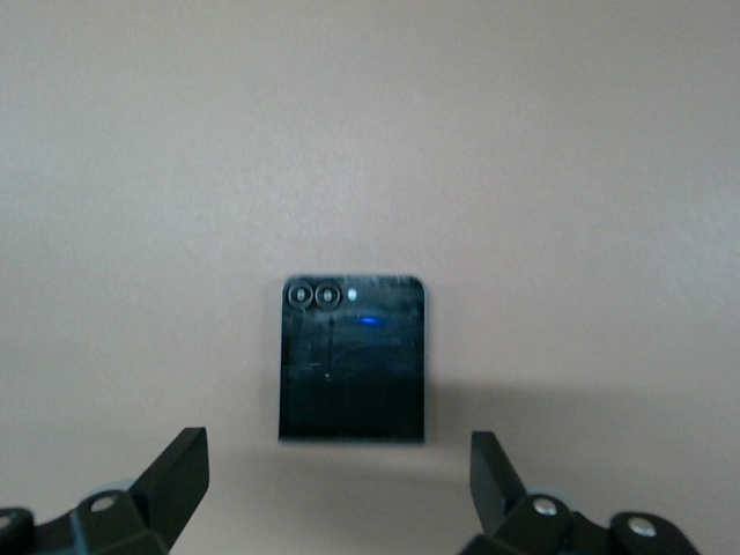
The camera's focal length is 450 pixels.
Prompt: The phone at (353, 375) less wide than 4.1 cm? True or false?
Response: false

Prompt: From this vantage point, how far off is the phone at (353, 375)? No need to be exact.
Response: 22 cm

